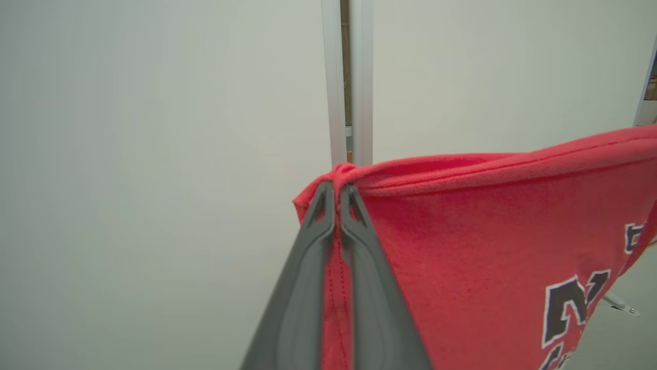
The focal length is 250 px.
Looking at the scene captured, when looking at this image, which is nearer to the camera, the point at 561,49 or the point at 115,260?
the point at 115,260

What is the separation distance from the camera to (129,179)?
36.1cm

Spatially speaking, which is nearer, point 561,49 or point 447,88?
point 447,88

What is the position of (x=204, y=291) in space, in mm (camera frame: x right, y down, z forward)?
(-225, 209, 450)

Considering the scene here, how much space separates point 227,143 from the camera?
1.277 ft

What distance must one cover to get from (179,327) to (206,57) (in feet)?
1.559

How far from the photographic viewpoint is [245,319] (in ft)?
1.625

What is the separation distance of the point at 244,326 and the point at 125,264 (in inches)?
9.80

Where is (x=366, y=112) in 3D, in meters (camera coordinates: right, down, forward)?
(0.069, -0.115, 0.451)

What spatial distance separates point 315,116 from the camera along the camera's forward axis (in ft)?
1.383

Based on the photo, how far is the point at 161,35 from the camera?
0.326 meters

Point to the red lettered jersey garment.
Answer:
[487, 231]

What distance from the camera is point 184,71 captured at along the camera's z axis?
0.346 meters

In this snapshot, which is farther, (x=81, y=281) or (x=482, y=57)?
(x=482, y=57)

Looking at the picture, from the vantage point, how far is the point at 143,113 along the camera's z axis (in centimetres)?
34.7

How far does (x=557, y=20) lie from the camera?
1.673 feet

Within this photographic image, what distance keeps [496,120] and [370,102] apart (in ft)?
1.001

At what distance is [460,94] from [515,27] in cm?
17.6
